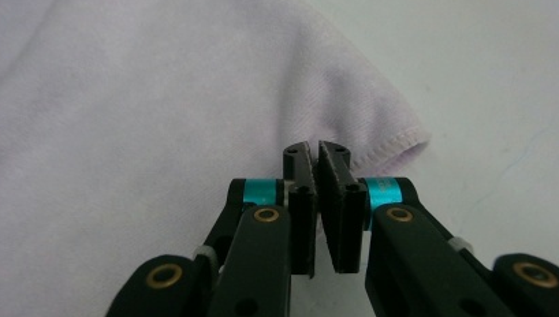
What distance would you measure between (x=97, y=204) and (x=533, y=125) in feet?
0.58

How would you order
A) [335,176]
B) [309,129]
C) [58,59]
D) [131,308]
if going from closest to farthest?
[131,308] → [335,176] → [309,129] → [58,59]

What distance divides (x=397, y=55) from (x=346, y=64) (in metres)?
0.04

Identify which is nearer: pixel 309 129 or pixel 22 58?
pixel 309 129

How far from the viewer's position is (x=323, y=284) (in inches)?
3.91

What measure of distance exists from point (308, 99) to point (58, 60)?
12.6 cm

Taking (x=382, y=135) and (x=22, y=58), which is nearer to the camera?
(x=382, y=135)

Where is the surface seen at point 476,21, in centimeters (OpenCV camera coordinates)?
(9.7, -6.8, 14.4)

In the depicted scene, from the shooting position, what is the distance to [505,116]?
0.398ft

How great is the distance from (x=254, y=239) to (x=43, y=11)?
0.599 ft

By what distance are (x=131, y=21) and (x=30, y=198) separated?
0.316ft

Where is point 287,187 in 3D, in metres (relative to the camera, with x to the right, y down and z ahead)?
(0.002, 0.008, 0.083)

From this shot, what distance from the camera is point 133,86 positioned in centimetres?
13.5

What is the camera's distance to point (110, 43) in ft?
0.48

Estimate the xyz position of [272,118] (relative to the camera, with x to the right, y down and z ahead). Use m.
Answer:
(-0.003, -0.016, 0.121)

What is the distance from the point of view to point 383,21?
5.74 inches

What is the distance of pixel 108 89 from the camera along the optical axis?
0.14 m

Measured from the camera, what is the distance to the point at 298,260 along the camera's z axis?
7.9 cm

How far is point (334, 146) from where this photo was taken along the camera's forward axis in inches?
3.72

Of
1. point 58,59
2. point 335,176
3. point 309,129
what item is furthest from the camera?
point 58,59

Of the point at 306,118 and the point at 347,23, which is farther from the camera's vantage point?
the point at 347,23

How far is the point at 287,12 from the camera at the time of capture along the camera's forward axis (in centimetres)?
14.4

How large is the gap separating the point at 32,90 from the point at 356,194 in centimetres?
15.2
